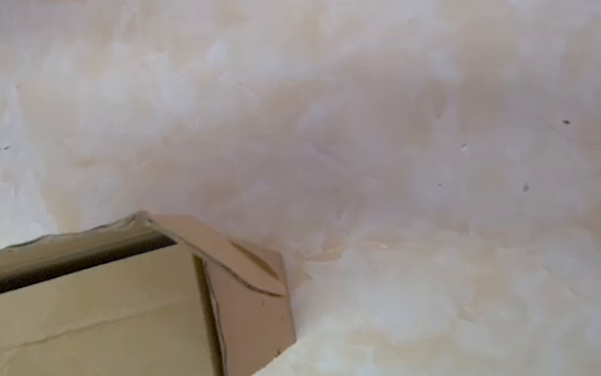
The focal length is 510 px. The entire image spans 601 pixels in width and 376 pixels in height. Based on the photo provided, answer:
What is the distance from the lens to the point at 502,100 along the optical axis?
12.83 inches

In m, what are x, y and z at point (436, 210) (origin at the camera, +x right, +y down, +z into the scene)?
(0.077, 0.011, 0.319)

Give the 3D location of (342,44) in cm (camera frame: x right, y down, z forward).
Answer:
(2.5, -8.9, 34.6)

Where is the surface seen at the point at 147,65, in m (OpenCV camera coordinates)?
(-0.114, -0.084, 0.363)

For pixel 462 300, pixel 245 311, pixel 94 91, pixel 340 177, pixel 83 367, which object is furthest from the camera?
pixel 94 91

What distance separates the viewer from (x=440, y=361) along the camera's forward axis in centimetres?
30.5

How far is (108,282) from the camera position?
0.17 meters

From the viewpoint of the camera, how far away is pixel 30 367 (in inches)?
6.90

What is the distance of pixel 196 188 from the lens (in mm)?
342

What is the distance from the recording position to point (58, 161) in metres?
0.36

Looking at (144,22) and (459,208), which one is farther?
(144,22)

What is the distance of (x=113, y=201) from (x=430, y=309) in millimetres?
215

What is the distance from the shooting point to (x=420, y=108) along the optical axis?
1.087ft

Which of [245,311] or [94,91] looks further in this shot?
[94,91]

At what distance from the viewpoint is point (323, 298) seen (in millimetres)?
319

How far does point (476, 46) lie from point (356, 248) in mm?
139

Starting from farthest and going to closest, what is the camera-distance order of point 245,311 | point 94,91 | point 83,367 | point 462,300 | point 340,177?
point 94,91 > point 340,177 > point 462,300 > point 245,311 > point 83,367

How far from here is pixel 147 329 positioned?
0.562ft

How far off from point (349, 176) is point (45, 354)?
205mm

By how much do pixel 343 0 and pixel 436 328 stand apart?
7.98 inches

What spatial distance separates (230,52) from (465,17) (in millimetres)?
153

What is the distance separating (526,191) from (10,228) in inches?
13.57

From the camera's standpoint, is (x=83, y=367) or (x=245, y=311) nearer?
(x=83, y=367)
